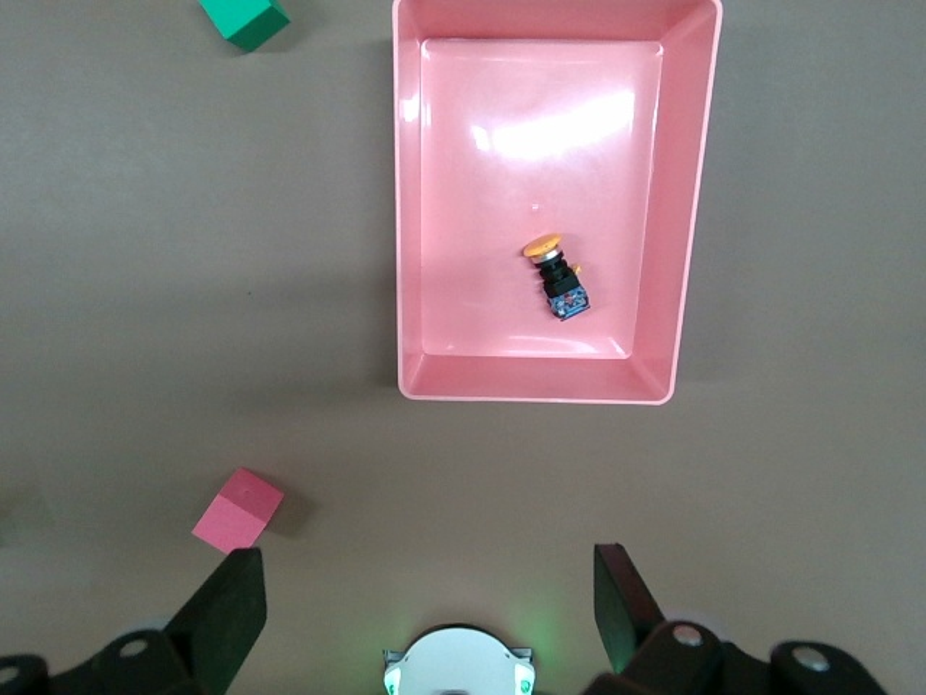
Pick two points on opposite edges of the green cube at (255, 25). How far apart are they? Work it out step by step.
Actual size: about 6.1 cm
Endpoints: (216, 25), (285, 25)
Size in the image = 285 - 216 = 69 px
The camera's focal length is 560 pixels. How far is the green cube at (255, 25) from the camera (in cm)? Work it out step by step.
Depth = focal length * actual size / size in the image = 560 * 6.1 / 69 = 49.5 cm
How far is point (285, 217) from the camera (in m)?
0.550
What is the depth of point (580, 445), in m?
0.613
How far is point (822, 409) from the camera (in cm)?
59.2
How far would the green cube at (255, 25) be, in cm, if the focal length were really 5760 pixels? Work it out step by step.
Depth = focal length * actual size / size in the image = 5760 * 6.1 / 69 = 509.2 cm
